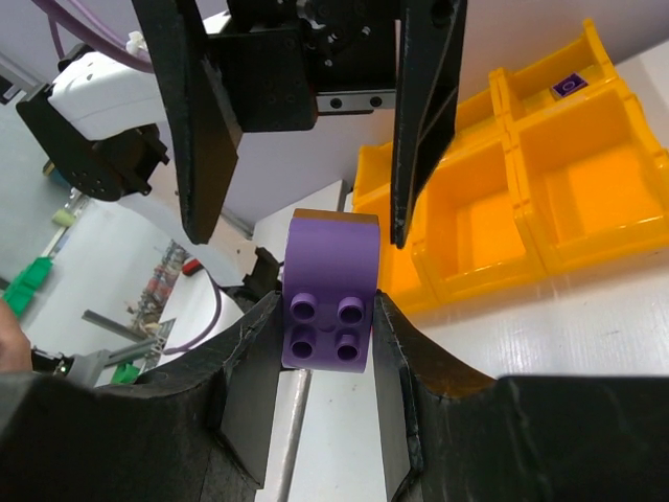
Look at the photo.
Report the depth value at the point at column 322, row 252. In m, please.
0.137 metres
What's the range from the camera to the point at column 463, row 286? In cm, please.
45.6 centimetres
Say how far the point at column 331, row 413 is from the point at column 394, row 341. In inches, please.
18.7 inches
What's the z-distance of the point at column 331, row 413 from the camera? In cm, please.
52.8 centimetres
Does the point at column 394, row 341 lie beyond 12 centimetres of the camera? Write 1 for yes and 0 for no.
0
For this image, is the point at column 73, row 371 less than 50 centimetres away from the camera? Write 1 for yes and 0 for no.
0
